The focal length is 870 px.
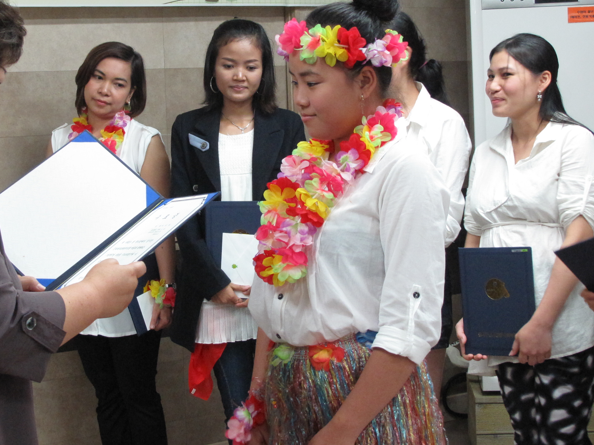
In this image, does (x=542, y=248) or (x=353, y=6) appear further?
(x=542, y=248)

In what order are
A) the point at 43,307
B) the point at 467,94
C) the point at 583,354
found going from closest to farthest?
the point at 43,307
the point at 583,354
the point at 467,94

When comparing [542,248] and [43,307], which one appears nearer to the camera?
[43,307]

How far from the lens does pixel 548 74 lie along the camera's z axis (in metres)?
2.54

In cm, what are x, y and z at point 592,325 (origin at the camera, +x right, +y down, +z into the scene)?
(80, 28, 243)

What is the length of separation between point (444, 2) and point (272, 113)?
1668mm

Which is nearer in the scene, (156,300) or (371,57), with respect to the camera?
(371,57)

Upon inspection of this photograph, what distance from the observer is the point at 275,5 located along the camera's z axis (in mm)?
3718

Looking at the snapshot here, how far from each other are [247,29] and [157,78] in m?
0.77

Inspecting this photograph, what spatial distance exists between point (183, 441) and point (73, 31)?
1754 millimetres

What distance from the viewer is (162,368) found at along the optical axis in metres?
3.64

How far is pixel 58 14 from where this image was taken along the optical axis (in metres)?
3.31

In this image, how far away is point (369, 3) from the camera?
1621 mm

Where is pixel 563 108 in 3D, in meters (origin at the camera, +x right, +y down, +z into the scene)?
(0.77, -0.33, 2.57)

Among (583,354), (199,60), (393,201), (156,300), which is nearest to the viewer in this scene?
(393,201)

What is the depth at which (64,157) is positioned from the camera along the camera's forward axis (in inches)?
70.6

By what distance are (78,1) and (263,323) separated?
205 cm

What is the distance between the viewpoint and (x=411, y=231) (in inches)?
57.7

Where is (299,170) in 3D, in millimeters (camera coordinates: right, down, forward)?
(5, -102, 1696)

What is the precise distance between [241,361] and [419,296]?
1.56m

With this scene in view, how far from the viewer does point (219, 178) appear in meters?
2.93

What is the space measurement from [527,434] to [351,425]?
121cm

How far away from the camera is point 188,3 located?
11.5 feet
